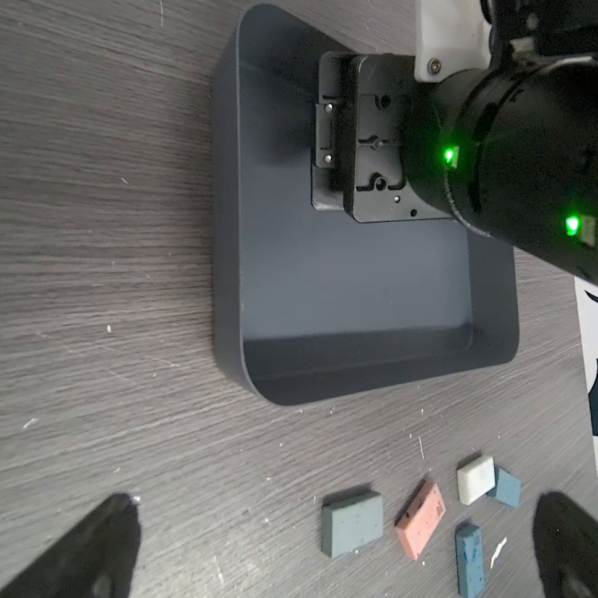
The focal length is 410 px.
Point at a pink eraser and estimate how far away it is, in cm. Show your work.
Pixel: (426, 508)
Edges: (403, 548), (439, 490)
Size in the image = √((439 − 403)² + (548 − 490)²) = 68 px
True size ≈ 4.7 cm
Distance from the camera = focal length × true size / size in the image = 410 × 4.7 / 68 = 28.3 cm
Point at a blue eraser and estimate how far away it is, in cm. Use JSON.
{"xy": [472, 581], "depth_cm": 33.4}
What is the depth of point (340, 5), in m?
0.304
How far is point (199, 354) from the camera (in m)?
0.208
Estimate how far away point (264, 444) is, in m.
0.228
